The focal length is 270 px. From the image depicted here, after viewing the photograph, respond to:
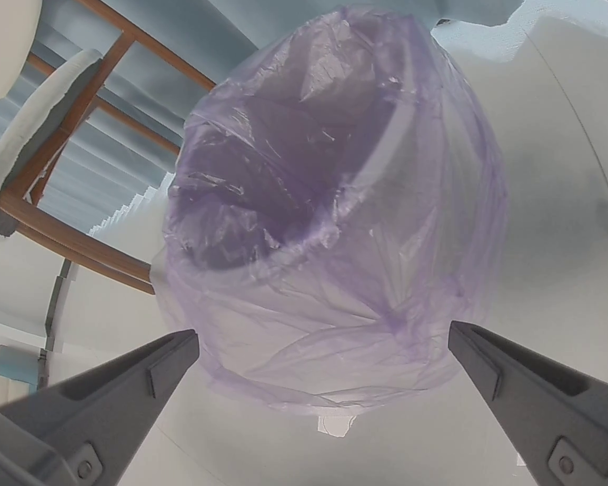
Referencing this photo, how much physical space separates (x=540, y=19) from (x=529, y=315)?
471 mm

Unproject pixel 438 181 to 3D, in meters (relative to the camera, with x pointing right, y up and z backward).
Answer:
(0.053, 0.023, -0.098)

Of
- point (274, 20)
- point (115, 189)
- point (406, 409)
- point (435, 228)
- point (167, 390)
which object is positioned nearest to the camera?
point (167, 390)

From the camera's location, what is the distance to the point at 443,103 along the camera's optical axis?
94 mm

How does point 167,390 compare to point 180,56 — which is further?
point 180,56

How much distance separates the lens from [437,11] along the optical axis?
335 millimetres

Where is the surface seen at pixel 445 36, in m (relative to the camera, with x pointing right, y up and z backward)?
(0.260, 0.376, -0.372)

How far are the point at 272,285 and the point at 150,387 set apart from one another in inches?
2.69

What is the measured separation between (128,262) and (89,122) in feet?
1.870

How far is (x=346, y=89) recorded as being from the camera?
7.47 inches

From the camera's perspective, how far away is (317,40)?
171 millimetres

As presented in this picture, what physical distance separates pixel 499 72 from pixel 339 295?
1.401 ft

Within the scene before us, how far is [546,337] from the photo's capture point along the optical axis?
195 millimetres

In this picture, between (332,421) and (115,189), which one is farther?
(115,189)

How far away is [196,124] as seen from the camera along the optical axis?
9.08 inches

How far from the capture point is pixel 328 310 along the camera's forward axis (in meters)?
0.131

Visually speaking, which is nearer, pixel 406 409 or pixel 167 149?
pixel 406 409

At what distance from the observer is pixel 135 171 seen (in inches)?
32.88

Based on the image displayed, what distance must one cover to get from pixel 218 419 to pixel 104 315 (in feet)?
2.750

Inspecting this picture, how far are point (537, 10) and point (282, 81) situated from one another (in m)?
0.491

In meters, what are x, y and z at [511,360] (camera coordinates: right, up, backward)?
(0.051, -0.032, -0.056)

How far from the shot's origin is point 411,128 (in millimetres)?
93

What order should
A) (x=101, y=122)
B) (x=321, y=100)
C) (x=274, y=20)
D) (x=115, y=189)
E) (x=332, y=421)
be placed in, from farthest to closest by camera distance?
(x=115, y=189)
(x=101, y=122)
(x=274, y=20)
(x=332, y=421)
(x=321, y=100)
